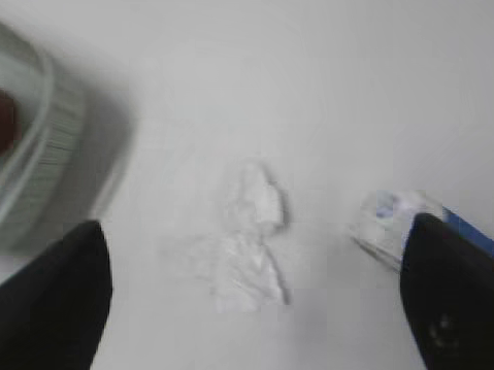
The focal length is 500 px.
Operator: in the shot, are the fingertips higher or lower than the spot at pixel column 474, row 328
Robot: The fingertips are higher in the shot.
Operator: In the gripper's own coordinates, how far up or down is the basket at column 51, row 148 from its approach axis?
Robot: Move 5.8 cm down.
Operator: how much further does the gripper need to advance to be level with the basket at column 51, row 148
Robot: 20.2 cm in the pointing direction.
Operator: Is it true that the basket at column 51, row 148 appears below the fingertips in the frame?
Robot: No.
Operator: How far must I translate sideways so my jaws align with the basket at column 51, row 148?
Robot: That's 12.9 cm left.
